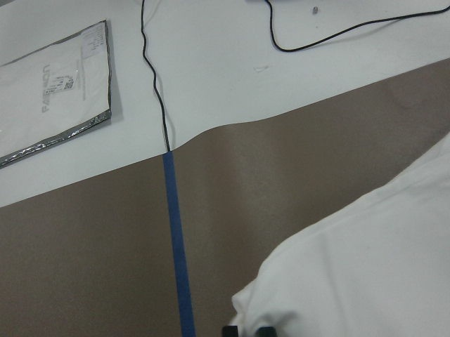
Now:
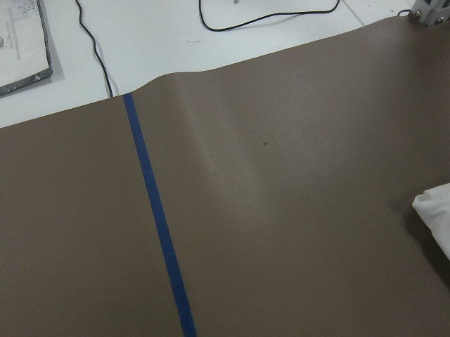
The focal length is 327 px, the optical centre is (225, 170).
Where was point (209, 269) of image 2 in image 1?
out of view
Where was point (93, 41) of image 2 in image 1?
[154, 75]
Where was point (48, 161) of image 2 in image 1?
[75, 239]
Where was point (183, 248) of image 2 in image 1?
out of view
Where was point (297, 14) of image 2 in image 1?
[397, 19]
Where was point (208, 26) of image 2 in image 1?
[279, 46]
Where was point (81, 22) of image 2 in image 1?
[144, 55]
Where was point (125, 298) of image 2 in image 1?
out of view
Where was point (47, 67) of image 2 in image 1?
[107, 107]
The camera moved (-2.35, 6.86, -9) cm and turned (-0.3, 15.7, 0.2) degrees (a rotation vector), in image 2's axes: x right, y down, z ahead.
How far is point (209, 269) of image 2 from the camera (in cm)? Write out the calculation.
In image 1: out of view, so can't triangulate
Estimated depth ≈ 27.3 cm
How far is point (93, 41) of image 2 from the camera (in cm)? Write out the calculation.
In image 1: (154, 75)
Lens distortion: small
With the camera's turn undone = (154, 75) rotated by (0.3, -15.7, -0.2) degrees = (51, 63)
Shift in x = 51 − 93 = -42 px
Pixels from centre = 51 − 225 = -174 px
Depth = (focal length × move right − pixels from centre × move ahead) ÷ shift = (327 × (-2.35) − (-174) × (-9)) ÷ (-42) = (-768.45 − 1566) ÷ (-42) = -2334.45 ÷ (-42) = 55.6 cm
